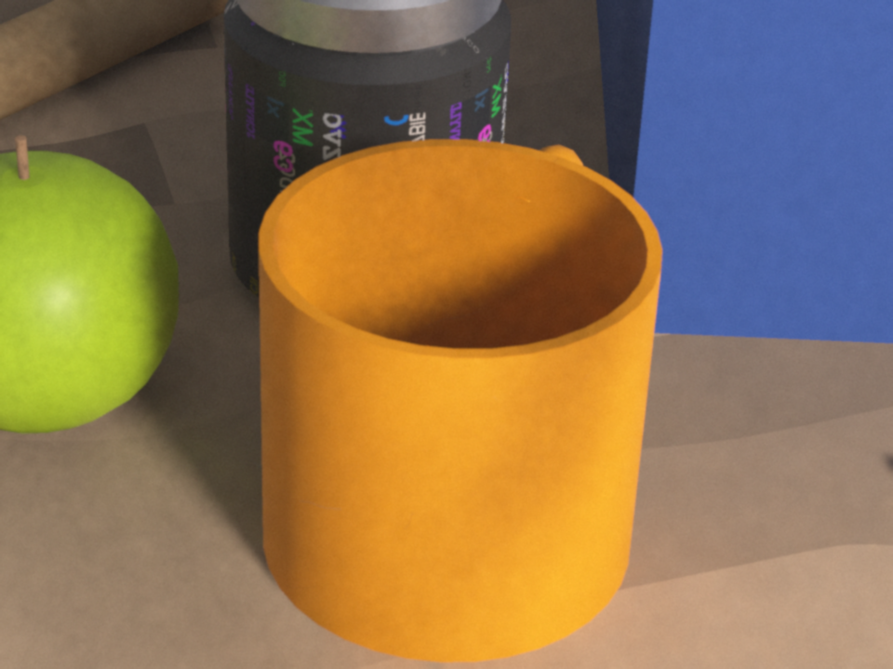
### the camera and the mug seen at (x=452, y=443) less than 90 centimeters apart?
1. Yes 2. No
1

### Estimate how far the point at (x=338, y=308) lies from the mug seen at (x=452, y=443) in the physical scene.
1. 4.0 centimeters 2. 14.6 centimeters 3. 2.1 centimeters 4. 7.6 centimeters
4

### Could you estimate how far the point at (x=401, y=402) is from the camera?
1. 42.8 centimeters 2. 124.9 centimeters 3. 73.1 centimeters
1

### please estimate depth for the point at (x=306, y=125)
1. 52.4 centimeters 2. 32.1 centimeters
1

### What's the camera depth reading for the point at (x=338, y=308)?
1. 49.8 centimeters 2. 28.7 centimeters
1

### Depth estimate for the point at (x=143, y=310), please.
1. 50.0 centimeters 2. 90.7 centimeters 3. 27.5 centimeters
1

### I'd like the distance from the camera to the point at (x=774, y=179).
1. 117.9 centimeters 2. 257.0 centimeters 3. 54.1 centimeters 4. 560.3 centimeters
3

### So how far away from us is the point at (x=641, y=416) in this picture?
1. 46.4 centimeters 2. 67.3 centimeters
1

